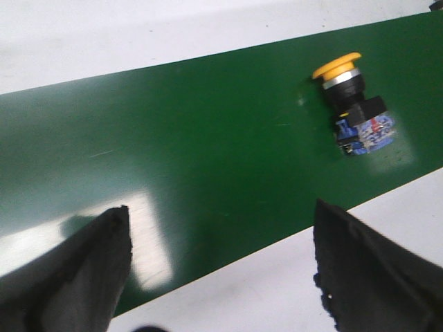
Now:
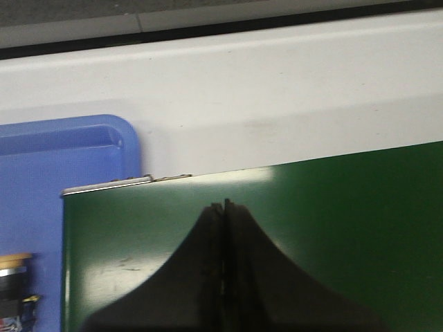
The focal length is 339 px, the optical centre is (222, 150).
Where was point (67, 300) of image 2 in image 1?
out of view
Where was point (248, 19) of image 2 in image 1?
out of view
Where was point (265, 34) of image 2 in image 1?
out of view
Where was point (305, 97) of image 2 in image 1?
[46, 17]
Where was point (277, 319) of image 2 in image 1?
on the gripper
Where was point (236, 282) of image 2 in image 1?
on the gripper
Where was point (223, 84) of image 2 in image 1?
out of view
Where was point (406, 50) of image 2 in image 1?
out of view
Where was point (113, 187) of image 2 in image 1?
out of view
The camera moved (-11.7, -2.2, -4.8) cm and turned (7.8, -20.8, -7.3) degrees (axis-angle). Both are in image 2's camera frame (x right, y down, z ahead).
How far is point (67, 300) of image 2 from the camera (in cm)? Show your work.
Same point in image 1: out of view, so can't triangulate
Depth: about 26.6 cm
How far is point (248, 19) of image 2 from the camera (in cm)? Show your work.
Same point in image 1: out of view, so can't triangulate
Depth: about 41.3 cm
